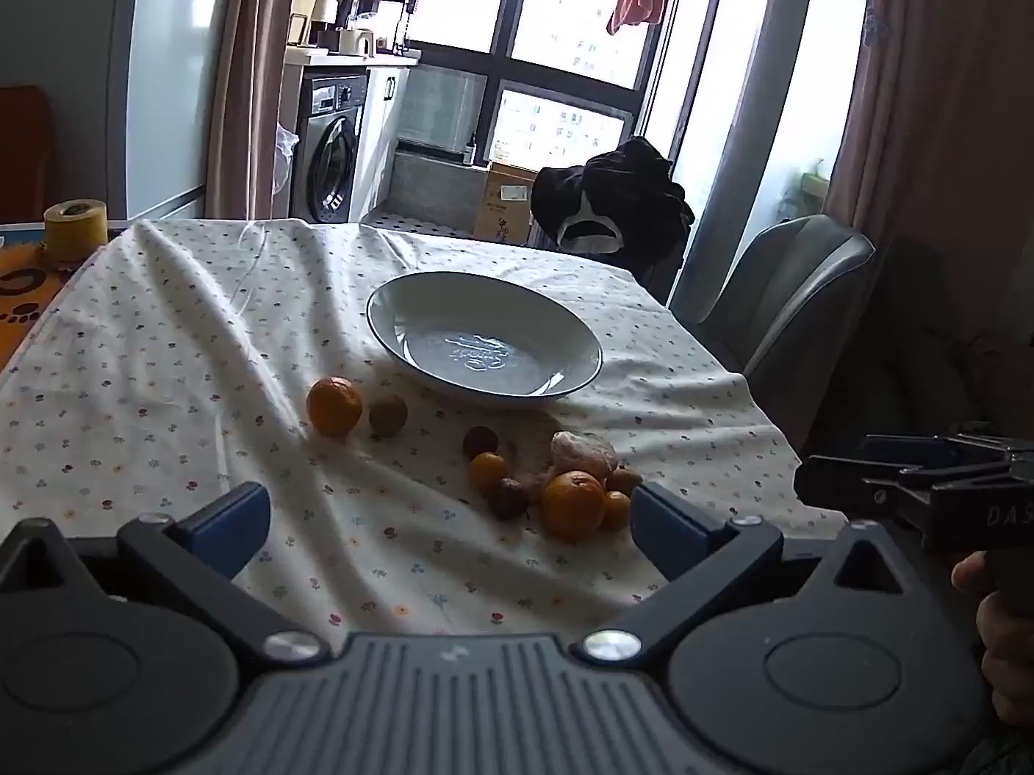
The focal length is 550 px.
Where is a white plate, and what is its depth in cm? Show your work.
Pixel: (480, 339)
Edge pixels: (366, 308), (598, 371)
Apparent span = √((598 − 366)² + (371 − 308)²) = 240 px
Physical span ≈ 20.0 cm
Distance = focal length × physical span ÷ apparent span = 550 × 20.0 ÷ 240 = 45.8 cm
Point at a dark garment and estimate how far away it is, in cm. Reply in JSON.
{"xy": [624, 196], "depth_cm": 134.5}
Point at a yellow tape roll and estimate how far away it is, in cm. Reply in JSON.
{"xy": [76, 225], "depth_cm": 49.0}
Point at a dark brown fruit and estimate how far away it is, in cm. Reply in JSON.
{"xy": [480, 438], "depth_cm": 37.3}
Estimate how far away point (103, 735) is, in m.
0.04
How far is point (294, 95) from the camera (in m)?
1.57
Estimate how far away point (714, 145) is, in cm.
163.5
